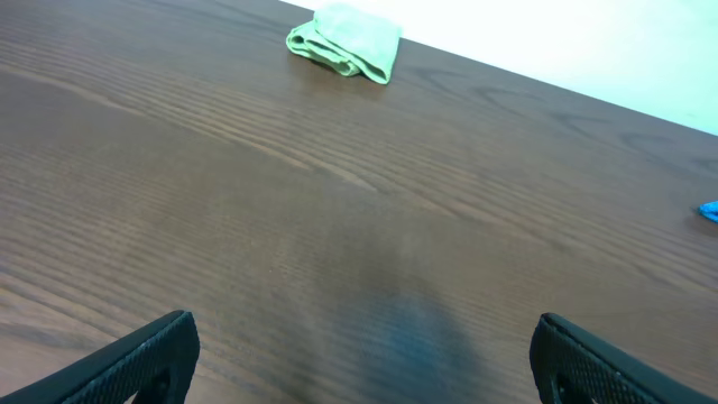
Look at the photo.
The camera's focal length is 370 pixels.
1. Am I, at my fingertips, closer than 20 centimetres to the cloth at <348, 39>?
no
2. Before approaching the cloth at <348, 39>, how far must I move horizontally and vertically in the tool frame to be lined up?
left 1.7 centimetres / up 5.6 centimetres
